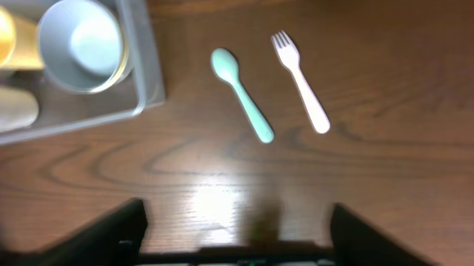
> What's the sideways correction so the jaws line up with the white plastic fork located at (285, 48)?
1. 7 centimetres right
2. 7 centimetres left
1.
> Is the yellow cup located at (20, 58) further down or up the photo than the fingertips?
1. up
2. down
1.
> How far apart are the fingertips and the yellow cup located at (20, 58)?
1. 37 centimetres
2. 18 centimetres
1.
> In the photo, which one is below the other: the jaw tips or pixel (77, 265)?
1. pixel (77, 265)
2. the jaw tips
1.
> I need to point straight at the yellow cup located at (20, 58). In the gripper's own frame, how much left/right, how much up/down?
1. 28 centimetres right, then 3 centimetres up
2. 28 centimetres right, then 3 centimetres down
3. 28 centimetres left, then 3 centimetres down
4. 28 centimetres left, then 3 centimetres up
4.
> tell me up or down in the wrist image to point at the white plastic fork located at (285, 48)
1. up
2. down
1.
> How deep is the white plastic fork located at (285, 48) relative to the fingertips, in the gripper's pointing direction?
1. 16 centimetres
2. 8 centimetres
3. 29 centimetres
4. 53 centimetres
3.
